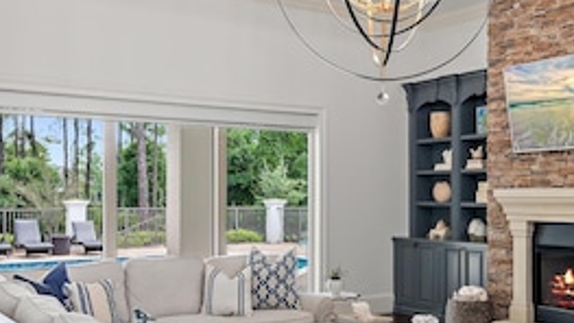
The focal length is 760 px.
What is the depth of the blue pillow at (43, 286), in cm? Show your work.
Edge pixels: (14, 277), (69, 277)
True size ≈ 37.8 cm
Apparent size = 69 - 14 = 55 px
Depth = focal length · true size / apparent size = 760 · 37.8 / 55 = 522.3 cm
